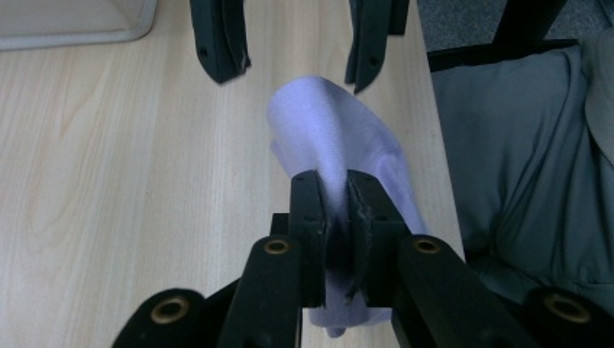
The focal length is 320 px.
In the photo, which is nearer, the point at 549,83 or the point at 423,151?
the point at 423,151

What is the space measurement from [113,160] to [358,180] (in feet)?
0.618

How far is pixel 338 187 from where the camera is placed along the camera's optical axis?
0.088m

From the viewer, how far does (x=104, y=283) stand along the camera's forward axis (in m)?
0.184

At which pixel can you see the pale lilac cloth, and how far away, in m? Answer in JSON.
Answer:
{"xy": [341, 138], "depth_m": 0.093}

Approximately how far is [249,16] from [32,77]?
0.564ft

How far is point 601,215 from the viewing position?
8.33 inches

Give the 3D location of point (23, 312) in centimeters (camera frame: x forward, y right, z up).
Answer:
(18.3, -16.5, -8.1)

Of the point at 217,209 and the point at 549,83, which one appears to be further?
the point at 549,83

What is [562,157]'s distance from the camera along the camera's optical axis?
0.775ft

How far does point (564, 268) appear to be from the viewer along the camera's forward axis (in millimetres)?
220

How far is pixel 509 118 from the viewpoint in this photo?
0.811 feet

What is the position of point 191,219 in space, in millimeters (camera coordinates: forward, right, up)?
(192, -70, -28)

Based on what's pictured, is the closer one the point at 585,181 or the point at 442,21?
the point at 585,181

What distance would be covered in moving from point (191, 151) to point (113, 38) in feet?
0.382

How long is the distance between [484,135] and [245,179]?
194 mm

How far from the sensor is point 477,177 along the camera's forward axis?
10.16 inches

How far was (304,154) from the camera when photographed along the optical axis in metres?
0.094
